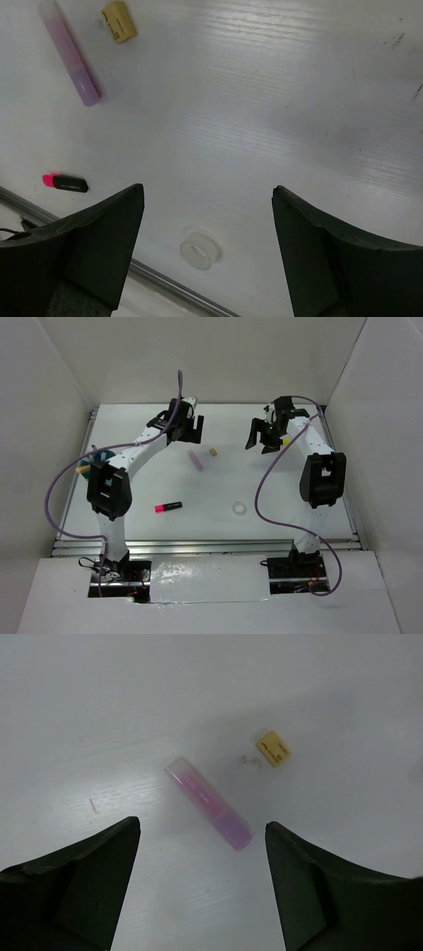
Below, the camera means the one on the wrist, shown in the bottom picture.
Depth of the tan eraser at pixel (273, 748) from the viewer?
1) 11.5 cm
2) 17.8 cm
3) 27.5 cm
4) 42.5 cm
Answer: 3
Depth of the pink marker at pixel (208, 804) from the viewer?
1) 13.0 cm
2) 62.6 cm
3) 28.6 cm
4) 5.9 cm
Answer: 3
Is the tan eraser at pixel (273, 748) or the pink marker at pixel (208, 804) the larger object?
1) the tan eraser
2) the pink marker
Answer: 2
